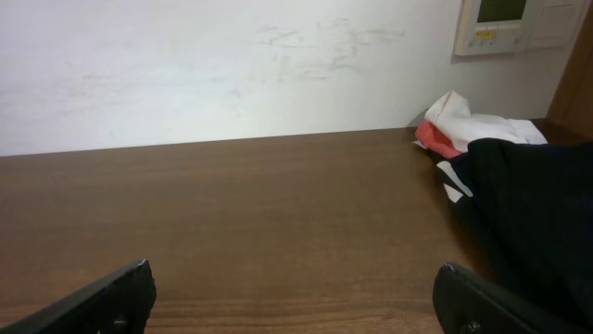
By how much should the gripper move forward to bring its tips level with the navy garment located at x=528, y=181?

It's 24.2 centimeters.

Operator question: is the navy garment to the gripper's left in this view? (yes/no)

no

